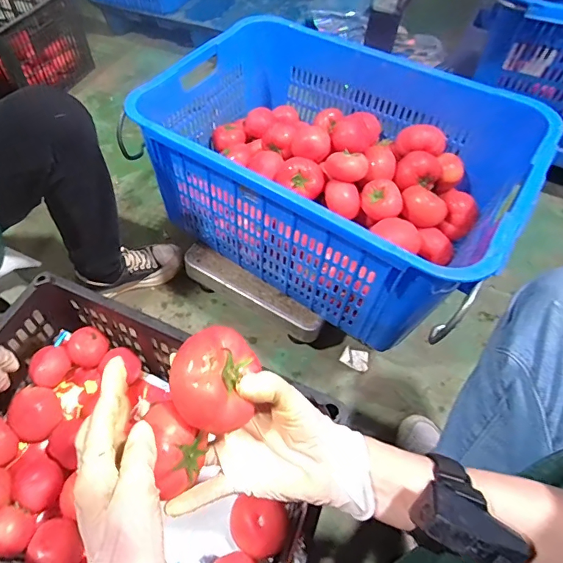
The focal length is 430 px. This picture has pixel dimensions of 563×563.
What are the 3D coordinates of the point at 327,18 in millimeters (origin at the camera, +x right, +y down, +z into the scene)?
(153, -905, 1423)

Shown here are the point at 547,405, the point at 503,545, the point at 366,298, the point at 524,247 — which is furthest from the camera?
the point at 524,247

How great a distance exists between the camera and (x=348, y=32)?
1.353 metres

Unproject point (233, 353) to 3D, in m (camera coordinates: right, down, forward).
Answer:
(-0.042, 0.057, 0.355)

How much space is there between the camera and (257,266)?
84.2 centimetres

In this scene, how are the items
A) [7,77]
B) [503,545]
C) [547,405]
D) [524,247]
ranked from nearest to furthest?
[503,545] → [547,405] → [524,247] → [7,77]

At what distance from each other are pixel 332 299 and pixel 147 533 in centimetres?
54.6

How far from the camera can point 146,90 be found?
2.308ft

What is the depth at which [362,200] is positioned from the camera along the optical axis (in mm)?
798

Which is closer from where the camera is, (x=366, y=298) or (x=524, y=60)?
(x=366, y=298)

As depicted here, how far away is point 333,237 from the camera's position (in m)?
0.631

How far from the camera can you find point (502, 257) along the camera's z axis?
1.904ft

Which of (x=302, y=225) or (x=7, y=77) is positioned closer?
(x=302, y=225)

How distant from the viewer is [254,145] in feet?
3.191

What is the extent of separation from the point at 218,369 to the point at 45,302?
48.0cm

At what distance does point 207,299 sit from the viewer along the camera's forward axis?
3.323 feet

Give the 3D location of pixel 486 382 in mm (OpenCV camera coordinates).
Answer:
(239, 117, 572)

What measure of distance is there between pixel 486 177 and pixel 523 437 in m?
0.524

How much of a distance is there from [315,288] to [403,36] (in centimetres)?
104.8

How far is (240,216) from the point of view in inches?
29.18

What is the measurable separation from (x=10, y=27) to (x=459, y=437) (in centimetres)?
163.9

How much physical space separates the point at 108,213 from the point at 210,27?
1.033 metres

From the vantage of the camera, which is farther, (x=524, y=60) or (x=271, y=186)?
(x=524, y=60)
